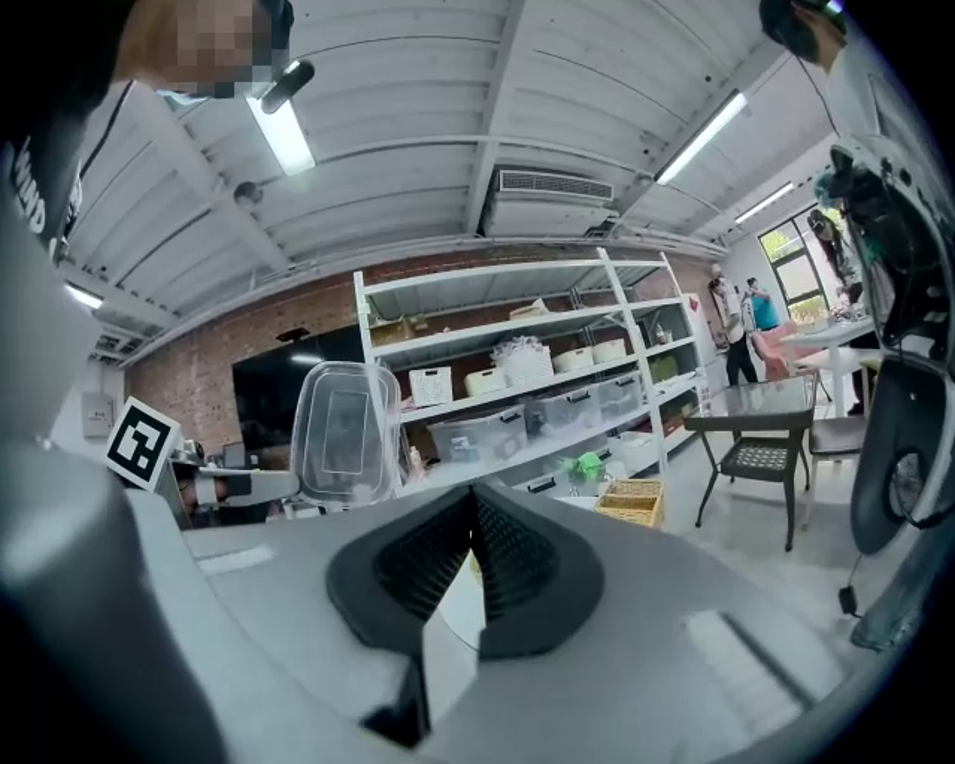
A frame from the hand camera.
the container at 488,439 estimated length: 62 centimetres
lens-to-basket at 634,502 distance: 36 centimetres
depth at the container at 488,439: 129 centimetres
